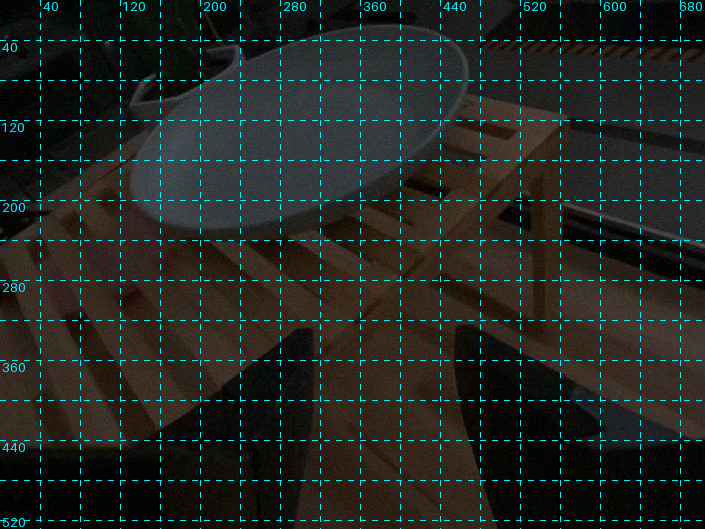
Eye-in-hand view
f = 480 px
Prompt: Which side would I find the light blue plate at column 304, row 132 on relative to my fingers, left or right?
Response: left

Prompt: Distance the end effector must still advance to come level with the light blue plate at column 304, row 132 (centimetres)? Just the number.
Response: 20.5

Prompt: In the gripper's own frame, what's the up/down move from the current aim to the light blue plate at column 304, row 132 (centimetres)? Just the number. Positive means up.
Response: 3.0

